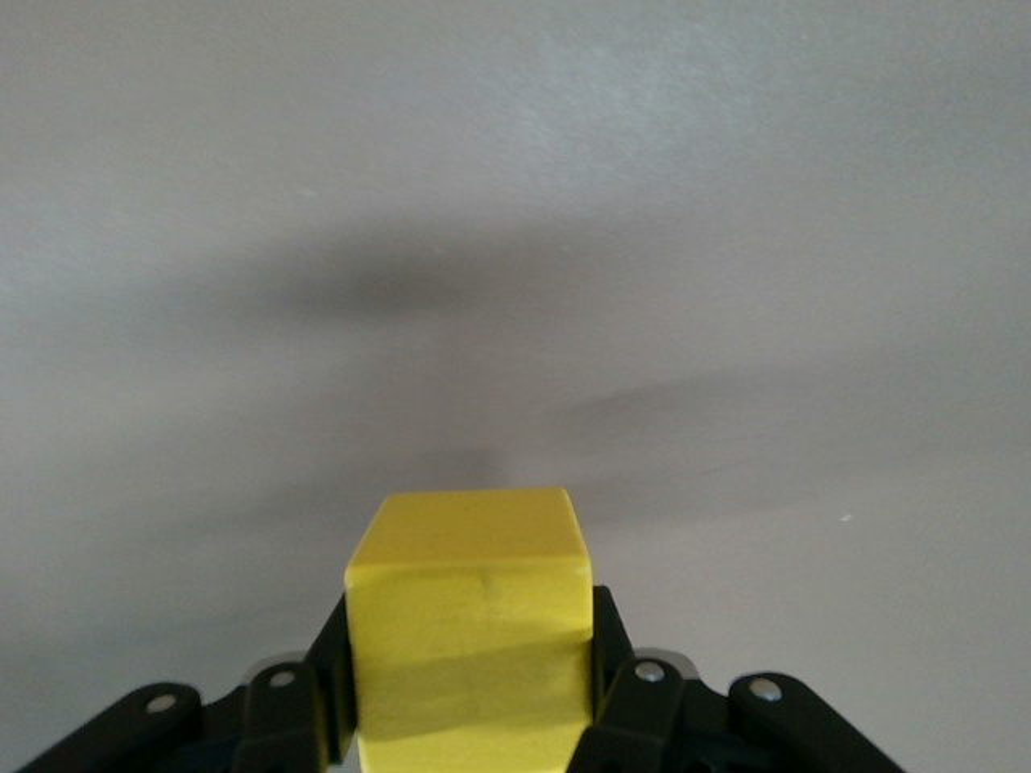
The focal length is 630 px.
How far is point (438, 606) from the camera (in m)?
0.127
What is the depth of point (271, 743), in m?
0.089
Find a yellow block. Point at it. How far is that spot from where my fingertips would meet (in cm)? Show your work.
Where the fingertips would meet: at (478, 615), depth ≈ 16.4 cm
Yellow block: at (467, 583), depth ≈ 12.6 cm
Forward = object depth - fingertip depth = 12.6 - 16.4 = -3.8 cm
Right of the fingertips ≈ 0.0 cm
Down from the fingertips ≈ -2.0 cm
Straight-line distance = √(forward² + right² + down²) = √((-3.8)² + 0.0² + (-2.0)²) = 4.3 cm
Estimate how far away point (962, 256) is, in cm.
20.8
